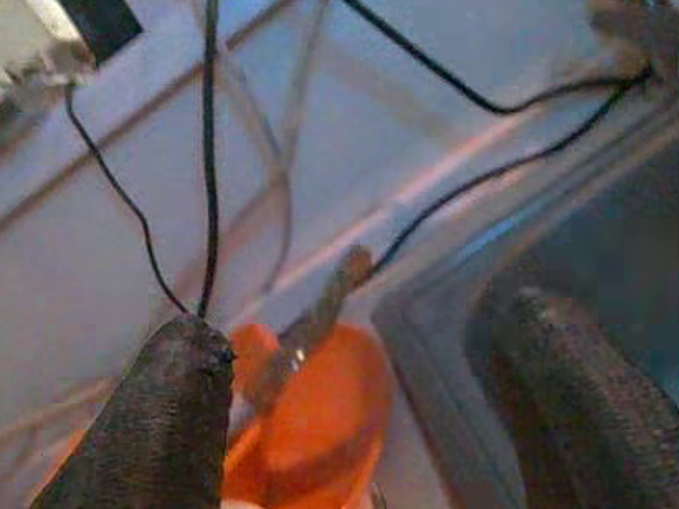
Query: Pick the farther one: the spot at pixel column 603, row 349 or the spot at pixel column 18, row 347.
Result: spot at pixel column 18, row 347
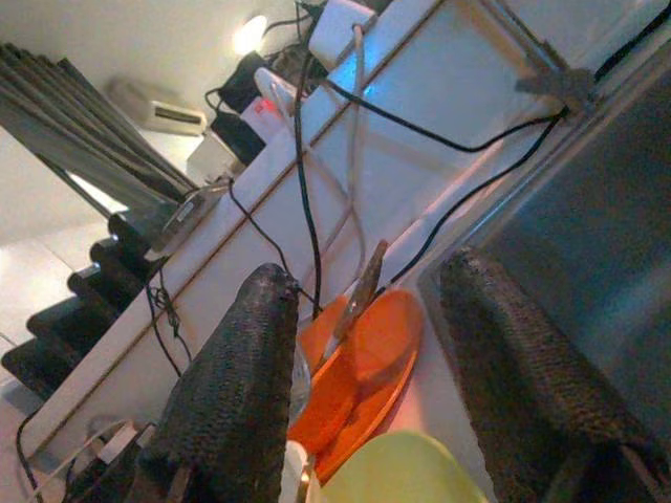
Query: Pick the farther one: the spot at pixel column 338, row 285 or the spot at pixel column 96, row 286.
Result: spot at pixel column 96, row 286
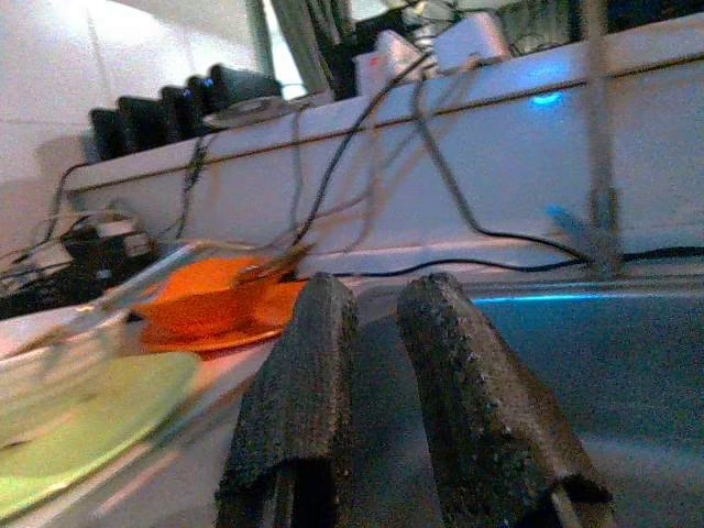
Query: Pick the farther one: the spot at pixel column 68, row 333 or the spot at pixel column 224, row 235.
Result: spot at pixel column 224, row 235
